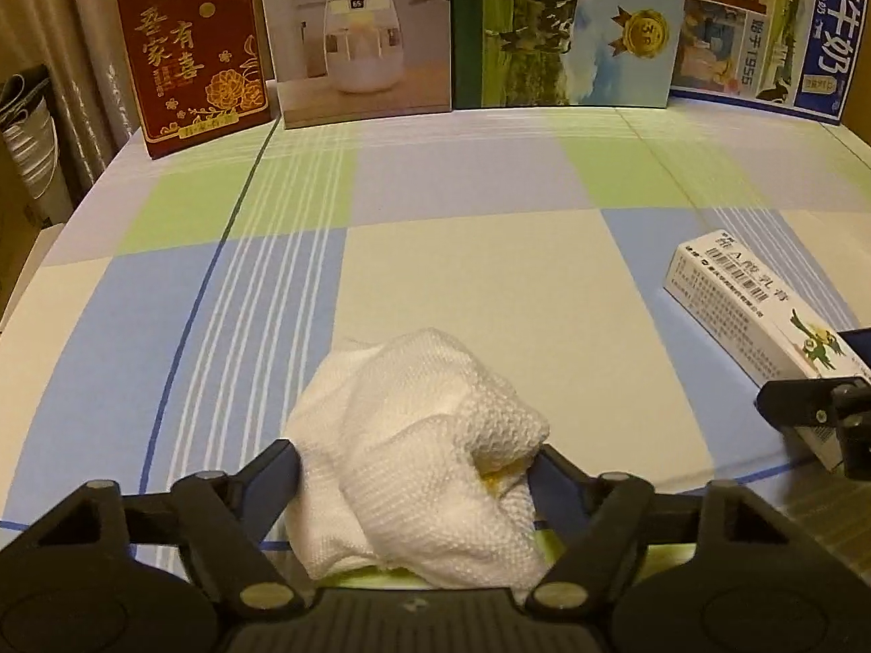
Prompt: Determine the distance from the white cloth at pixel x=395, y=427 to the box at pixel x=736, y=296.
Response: about 16.2cm

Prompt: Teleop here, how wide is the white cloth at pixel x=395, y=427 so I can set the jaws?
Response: about 6.5cm

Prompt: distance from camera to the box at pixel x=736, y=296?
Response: about 18.7cm

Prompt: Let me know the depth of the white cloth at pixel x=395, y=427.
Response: about 12.4cm

